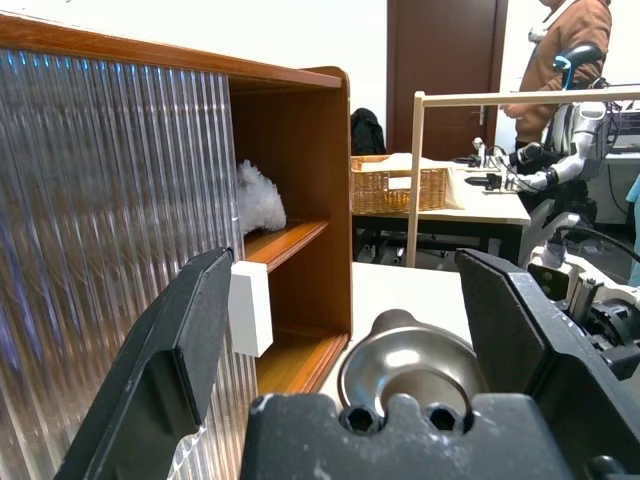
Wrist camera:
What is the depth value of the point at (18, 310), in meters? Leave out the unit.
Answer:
0.148
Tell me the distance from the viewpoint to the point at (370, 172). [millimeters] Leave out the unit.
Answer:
1133
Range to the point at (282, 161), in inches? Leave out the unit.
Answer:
18.4
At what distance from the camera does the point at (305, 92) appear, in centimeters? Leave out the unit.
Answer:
43.4
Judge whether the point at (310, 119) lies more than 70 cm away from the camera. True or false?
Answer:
false
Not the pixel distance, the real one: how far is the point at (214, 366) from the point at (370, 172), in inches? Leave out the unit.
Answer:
42.6
